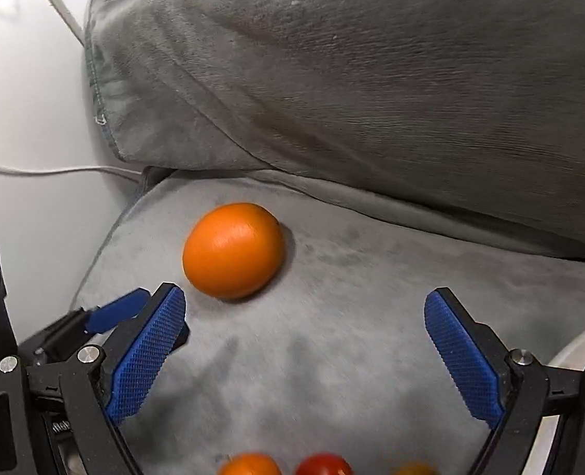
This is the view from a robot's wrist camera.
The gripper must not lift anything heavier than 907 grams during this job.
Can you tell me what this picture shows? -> It shows a round orange fruit resting on a grey cushioned surface, with black and blue gripper fingers at the sides and a few small round items along the bottom edge.
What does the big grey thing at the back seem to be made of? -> It seems to be covered in a grey fabric.
Any idea how far the point at <90, 33> is from the large orange @ <233, 256>? -> 27.4 cm.
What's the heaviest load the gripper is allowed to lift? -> 907 grams
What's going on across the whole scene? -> A gripper with blue-padded fingers is open over a grey, sofa-like surface where a round orange fruit is sitting. Smaller red, orange and yellowish round items peek in at the bottom, and part of a white object shows at the lower right. A pale wall with a white cable is visible on the left.
I'd like to know which is nearer the camera: the big grey cushion @ <404, 30> or the large orange @ <233, 256>. -> The big grey cushion.
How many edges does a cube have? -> Twelve edges
